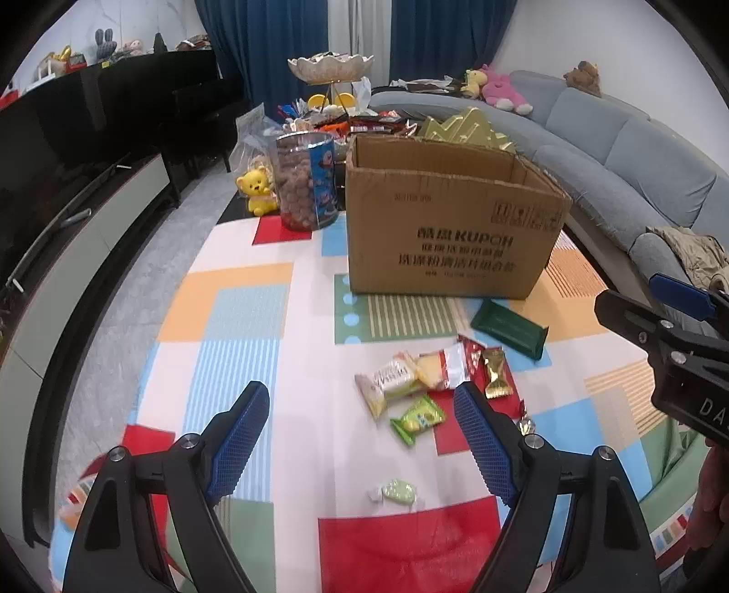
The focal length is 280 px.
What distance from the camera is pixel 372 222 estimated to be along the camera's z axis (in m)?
0.253

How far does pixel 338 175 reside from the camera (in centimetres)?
43.4

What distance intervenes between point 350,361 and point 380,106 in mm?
1877

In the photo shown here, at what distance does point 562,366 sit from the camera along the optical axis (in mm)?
262

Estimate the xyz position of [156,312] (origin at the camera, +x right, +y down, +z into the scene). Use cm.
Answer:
(-77.8, 1.0, 85.9)

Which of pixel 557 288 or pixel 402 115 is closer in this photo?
pixel 557 288

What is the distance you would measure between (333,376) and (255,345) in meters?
0.094

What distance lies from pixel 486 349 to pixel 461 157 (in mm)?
252

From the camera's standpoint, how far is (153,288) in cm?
94.2

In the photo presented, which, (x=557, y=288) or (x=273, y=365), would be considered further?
(x=557, y=288)

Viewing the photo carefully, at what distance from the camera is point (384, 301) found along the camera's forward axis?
1.074ft

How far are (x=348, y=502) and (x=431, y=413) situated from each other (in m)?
0.106

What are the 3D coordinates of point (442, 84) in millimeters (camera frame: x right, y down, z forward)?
(638, -1781, 1611)

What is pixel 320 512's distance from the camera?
7.19 inches

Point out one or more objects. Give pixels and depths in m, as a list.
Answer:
- dark green packet [508,329]: 0.285 m
- pale green candy [397,491]: 0.188 m
- cake pack [444,365]: 0.246 m
- yellow bear toy [260,189]: 0.427 m
- open cardboard box [451,228]: 0.252 m
- gold candy [497,372]: 0.251 m

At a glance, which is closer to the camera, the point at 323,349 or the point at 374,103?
the point at 323,349

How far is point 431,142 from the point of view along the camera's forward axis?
313 mm

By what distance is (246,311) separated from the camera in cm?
32.0
